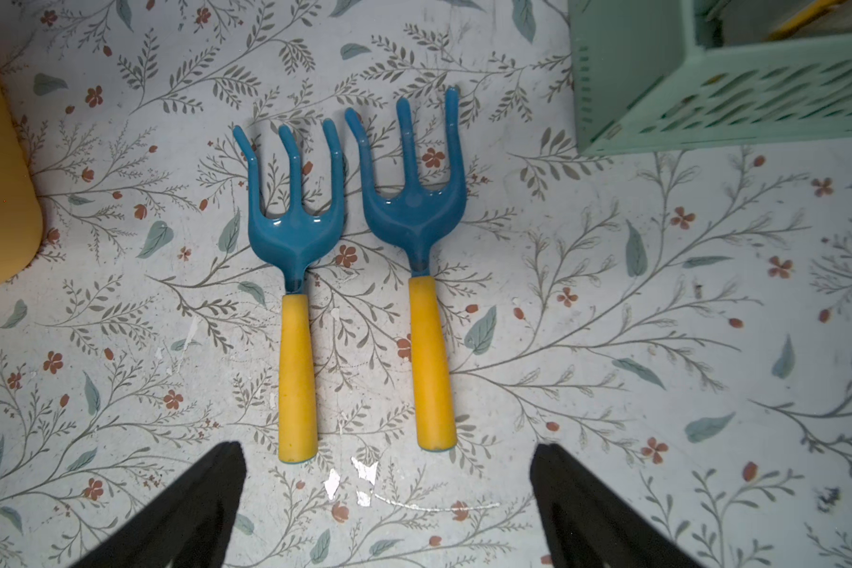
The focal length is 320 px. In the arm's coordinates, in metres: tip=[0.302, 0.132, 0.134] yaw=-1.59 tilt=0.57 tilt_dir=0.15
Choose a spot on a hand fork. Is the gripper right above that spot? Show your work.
Hand fork: at (292, 239)
Going straight down, the gripper lands at: (413, 381)
Gap right in the image: about -0.087 m
Gap up in the image: about 0.089 m
Image right, in the arm's axes = (cos(yaw), sin(yaw)) = (cos(-1.59), sin(-1.59)) = (-0.019, -1.000)
Image up, in the arm's axes = (-sin(yaw), cos(yaw)) = (1.000, -0.019)
Move = gap right * image right + gap up * image up = -0.087 * (-0.019, -1.000) + 0.089 * (1.000, -0.019) = (0.091, 0.085) m
Goal = tip + move = (0.302, 0.132) + (0.091, 0.085) = (0.393, 0.217) m
Distance to move = sqrt(0.091^2 + 0.085^2) = 0.125 m
Lined up (within 0.02 m)? 0.125 >= 0.02, so no
